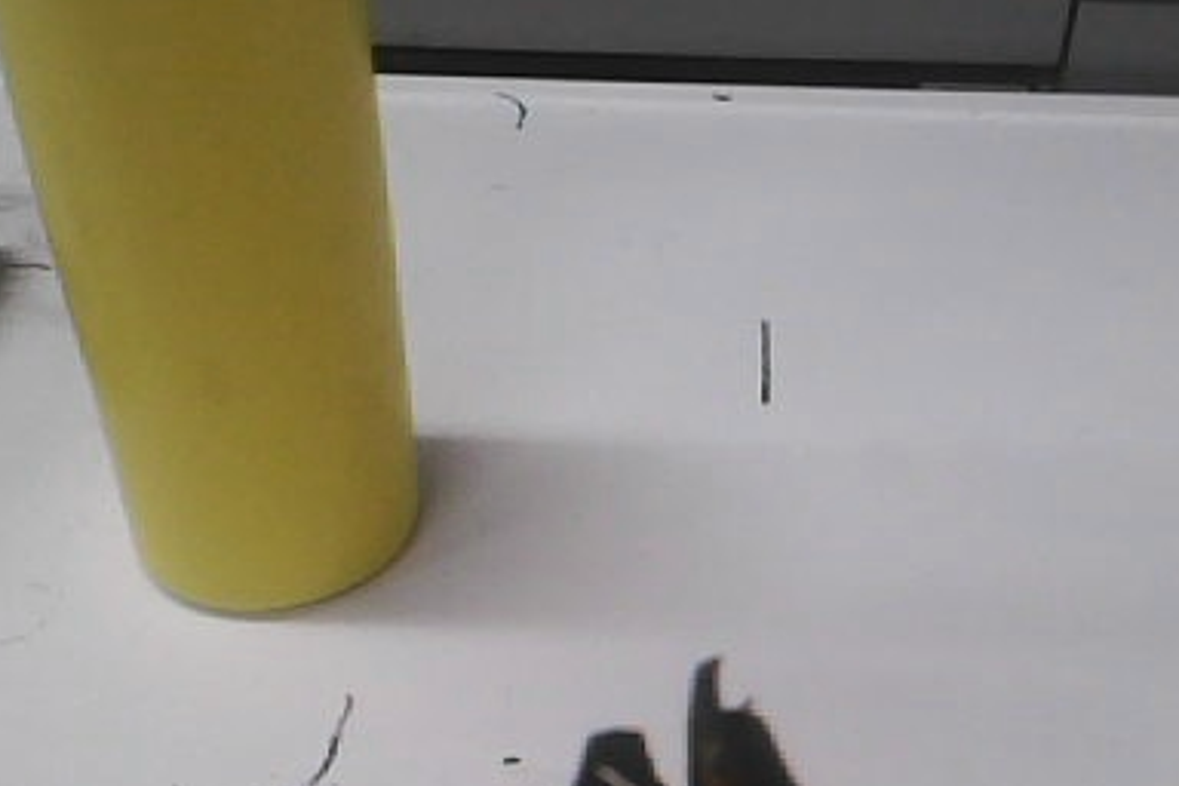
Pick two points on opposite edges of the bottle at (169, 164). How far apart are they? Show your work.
Physical size ≈ 6.1 cm
Opposite edges: (34, 188), (379, 128)
Size in pixels = √((379 - 34)² + (188 - 128)²) = 350 px
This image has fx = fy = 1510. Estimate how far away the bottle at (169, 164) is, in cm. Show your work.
Depth = focal length × physical size / size in pixels = 1510 × 6.1 / 350 = 26.3 cm
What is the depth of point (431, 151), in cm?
48.5
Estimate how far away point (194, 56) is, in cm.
24.3
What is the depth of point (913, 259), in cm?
43.9
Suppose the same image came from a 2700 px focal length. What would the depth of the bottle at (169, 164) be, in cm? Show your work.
Depth = focal length × physical size / size in pixels = 2700 × 6.1 / 350 = 47.1 cm
